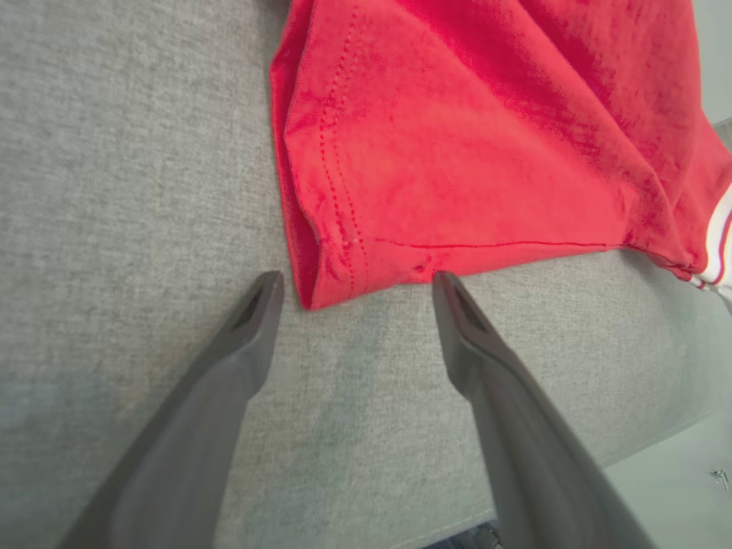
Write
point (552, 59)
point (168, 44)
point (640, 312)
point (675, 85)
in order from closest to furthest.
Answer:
1. point (168, 44)
2. point (552, 59)
3. point (675, 85)
4. point (640, 312)

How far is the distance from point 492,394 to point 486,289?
0.083m

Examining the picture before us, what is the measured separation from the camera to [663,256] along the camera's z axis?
0.225 m

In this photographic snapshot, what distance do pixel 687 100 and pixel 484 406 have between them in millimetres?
226

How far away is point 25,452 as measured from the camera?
7.0 cm

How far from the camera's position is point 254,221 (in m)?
0.099

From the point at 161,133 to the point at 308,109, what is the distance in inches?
1.62

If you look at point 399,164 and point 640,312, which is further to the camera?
point 640,312

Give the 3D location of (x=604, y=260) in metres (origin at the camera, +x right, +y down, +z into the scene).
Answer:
(0.135, -0.008, 0.216)

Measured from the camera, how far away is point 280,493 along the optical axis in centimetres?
10.1

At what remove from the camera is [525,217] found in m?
0.165

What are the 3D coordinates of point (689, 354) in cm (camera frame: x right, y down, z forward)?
(26.0, 6.4, 30.5)

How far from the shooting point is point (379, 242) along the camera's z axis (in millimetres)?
116

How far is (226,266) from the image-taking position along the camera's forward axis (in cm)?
9.4

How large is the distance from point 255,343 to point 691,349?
1.227 ft

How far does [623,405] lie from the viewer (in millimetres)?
225

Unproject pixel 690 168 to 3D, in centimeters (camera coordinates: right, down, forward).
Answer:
(19.2, -6.3, 22.1)

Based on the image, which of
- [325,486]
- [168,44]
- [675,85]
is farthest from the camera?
[675,85]

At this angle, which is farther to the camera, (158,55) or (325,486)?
(325,486)

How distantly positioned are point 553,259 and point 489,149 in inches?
2.62

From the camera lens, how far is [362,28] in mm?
110

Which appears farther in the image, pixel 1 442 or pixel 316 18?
pixel 316 18
